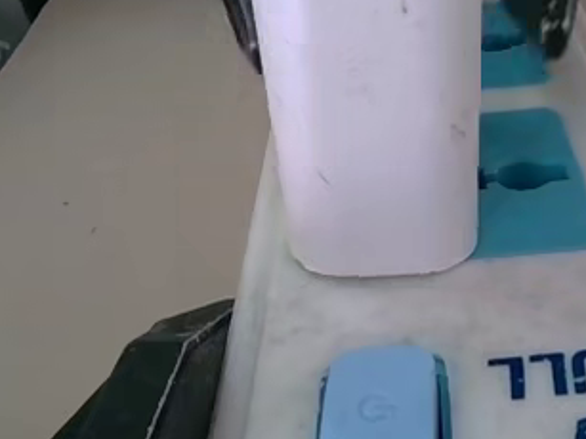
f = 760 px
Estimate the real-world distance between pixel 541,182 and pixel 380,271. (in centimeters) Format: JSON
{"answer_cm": 2.9}

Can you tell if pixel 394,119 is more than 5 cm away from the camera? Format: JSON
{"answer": true}

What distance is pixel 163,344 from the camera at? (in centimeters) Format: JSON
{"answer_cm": 8.3}

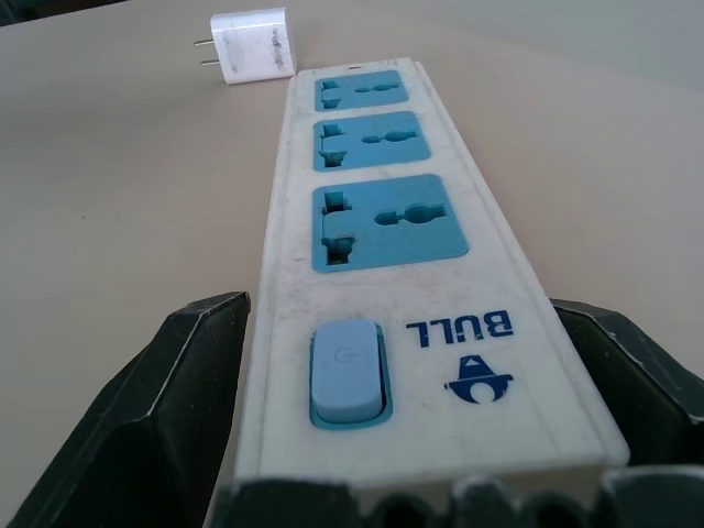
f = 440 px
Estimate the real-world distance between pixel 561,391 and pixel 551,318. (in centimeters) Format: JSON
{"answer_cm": 1.4}

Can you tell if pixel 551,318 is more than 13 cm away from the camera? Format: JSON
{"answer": false}

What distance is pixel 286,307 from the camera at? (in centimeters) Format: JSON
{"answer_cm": 8.3}

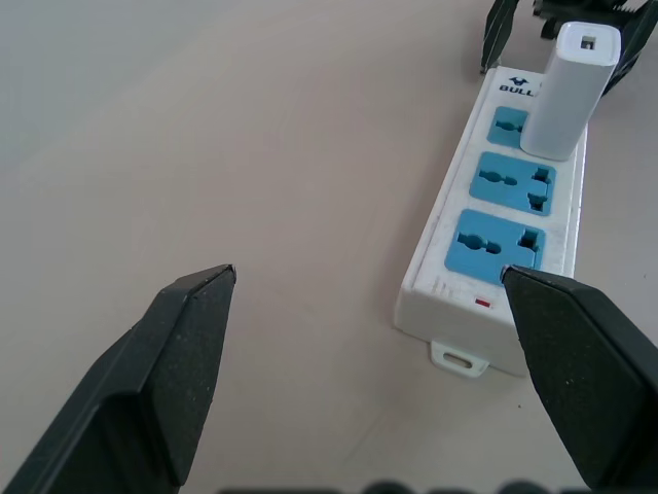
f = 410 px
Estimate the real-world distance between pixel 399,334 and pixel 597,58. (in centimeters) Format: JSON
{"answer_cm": 13.2}

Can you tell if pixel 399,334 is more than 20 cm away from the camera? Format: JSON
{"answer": false}

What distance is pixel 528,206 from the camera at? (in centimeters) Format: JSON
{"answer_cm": 16.2}

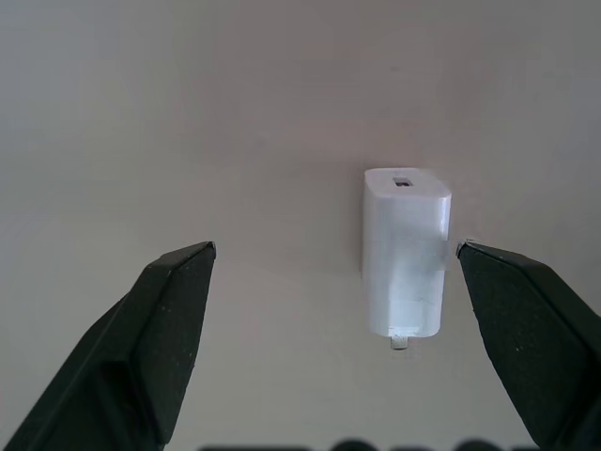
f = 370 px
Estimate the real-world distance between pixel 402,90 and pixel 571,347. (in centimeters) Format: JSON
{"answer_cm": 8.3}

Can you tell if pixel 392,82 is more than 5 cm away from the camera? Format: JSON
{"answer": true}

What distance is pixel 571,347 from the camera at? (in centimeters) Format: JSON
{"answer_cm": 6.2}

